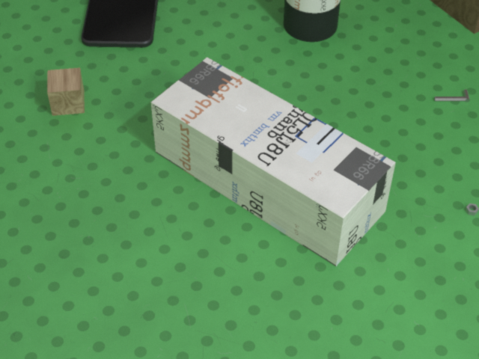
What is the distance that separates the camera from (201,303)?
2.466 feet

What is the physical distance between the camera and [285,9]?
96.2 centimetres

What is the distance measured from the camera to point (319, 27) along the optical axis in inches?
37.53

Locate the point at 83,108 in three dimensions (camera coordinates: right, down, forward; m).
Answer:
(-0.156, -0.070, 0.892)

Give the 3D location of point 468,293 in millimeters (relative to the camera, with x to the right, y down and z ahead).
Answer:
(195, 97, 759)

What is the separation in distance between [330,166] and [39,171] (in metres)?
0.280

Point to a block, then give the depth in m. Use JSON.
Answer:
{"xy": [66, 91], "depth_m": 0.872}

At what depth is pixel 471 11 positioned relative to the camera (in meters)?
0.967

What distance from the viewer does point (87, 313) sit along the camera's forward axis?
745 millimetres

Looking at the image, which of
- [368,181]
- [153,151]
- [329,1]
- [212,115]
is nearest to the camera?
[368,181]

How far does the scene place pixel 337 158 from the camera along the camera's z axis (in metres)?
0.766

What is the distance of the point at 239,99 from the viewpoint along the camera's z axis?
81.1 cm

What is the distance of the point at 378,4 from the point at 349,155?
30.7 centimetres

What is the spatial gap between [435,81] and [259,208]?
0.260 m

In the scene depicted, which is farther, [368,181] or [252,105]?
[252,105]

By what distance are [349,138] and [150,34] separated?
29.1 centimetres

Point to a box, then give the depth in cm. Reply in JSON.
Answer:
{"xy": [272, 158], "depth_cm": 76.5}

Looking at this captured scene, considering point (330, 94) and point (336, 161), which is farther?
point (330, 94)

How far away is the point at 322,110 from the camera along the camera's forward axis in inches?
35.46
